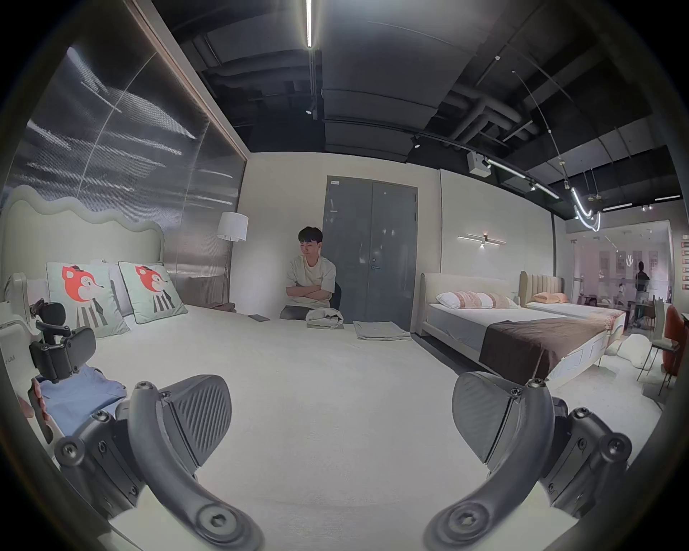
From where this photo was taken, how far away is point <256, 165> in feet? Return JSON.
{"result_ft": 9.1}
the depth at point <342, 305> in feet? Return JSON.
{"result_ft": 9.5}
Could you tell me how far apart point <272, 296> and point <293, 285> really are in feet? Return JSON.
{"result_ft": 4.0}
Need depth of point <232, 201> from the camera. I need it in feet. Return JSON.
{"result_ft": 8.6}
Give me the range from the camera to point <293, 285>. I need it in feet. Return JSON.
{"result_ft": 5.6}
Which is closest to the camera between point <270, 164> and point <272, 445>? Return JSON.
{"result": "point <272, 445>"}
